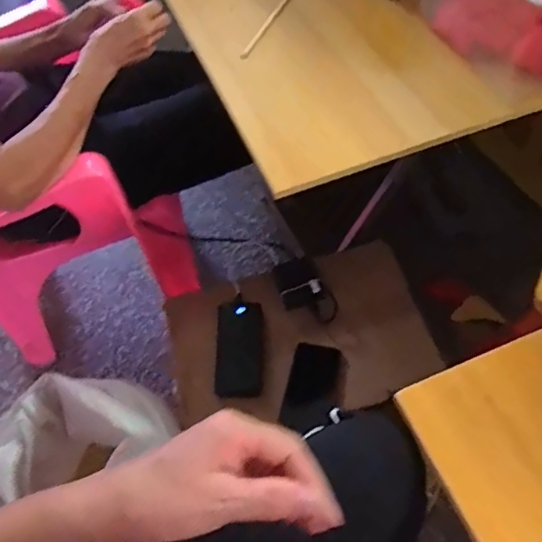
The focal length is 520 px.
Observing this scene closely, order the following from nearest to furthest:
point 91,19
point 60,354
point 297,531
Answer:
point 297,531 < point 91,19 < point 60,354

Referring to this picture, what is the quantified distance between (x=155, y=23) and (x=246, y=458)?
0.657 meters

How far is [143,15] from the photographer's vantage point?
0.716 meters

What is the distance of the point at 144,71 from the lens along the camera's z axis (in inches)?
36.70

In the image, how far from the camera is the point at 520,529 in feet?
1.365

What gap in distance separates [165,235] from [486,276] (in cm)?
63.6

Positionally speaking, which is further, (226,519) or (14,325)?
(14,325)

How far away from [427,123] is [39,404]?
68.9 centimetres

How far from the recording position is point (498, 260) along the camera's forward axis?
3.412 feet

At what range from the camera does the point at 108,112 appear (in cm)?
92.0

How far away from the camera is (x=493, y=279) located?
1049 millimetres

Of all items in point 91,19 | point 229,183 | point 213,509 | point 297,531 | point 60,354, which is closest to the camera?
point 213,509

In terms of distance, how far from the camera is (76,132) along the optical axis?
0.673 metres

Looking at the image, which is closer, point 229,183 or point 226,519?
point 226,519

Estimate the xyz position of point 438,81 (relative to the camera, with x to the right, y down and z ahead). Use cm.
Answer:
(24.8, -28.3, 75.9)

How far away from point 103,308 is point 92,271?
0.104m

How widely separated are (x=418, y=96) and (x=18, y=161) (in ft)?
1.855

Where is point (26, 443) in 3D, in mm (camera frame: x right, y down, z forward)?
(-335, 234, 726)

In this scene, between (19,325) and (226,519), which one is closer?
(226,519)

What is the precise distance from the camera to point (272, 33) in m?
0.749

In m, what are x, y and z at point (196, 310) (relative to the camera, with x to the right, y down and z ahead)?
(-0.135, 0.068, 0.932)

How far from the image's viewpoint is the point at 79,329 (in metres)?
1.113

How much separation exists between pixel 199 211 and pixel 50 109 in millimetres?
629
